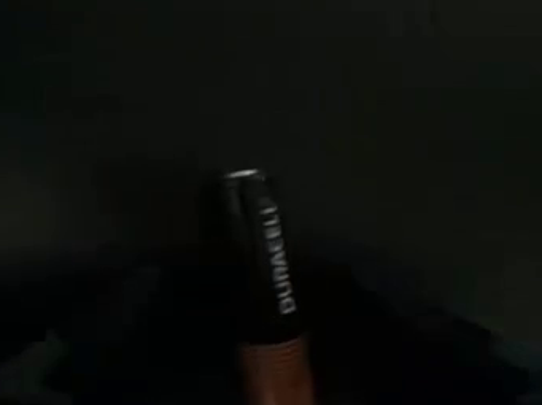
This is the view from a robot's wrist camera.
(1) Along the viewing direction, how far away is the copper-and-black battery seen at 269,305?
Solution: approximately 4.3 inches
